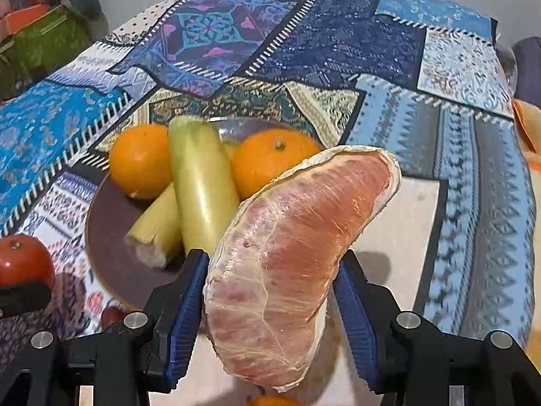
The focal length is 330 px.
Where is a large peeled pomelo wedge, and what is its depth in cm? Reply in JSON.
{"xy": [273, 267], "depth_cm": 9.6}
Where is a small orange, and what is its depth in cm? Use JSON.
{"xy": [139, 156], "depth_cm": 22.2}
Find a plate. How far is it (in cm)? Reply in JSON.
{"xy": [130, 281], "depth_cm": 18.9}
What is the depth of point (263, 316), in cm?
9.4
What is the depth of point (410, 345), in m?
0.06
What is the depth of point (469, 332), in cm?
15.2
